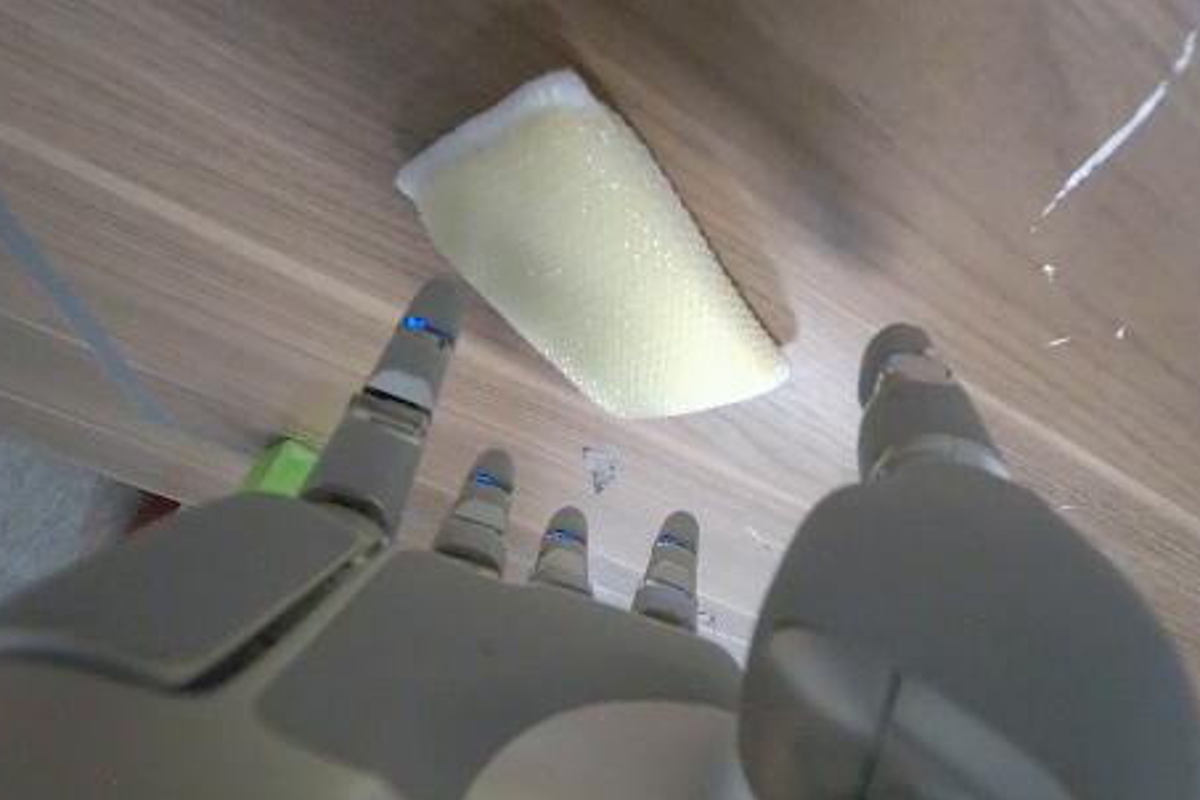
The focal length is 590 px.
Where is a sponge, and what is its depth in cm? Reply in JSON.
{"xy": [597, 250], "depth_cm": 15.3}
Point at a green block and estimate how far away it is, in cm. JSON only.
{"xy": [282, 462], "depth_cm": 36.7}
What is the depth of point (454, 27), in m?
0.132
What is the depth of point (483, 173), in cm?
14.4
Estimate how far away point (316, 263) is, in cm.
21.6
